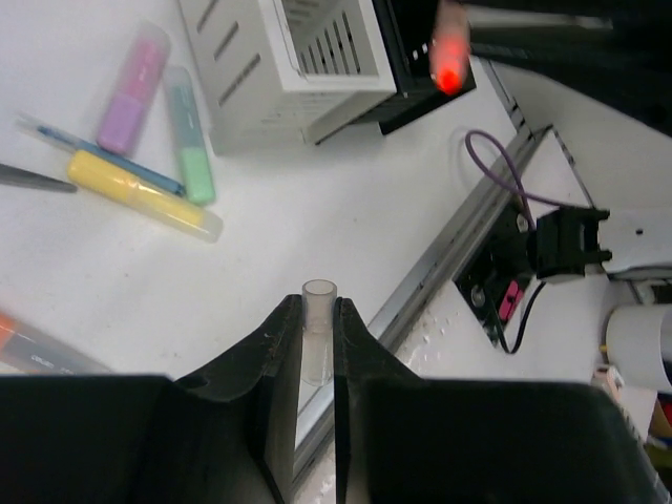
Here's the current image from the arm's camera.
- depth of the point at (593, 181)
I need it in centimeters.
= 76.4
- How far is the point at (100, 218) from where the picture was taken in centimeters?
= 30.8
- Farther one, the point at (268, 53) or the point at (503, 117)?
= point at (503, 117)
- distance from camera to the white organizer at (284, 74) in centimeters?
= 26.3
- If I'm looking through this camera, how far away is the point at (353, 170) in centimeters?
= 45.7
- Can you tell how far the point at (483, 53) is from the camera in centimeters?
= 15.3
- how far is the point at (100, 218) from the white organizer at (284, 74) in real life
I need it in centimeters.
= 17.5
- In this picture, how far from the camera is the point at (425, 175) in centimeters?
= 52.5
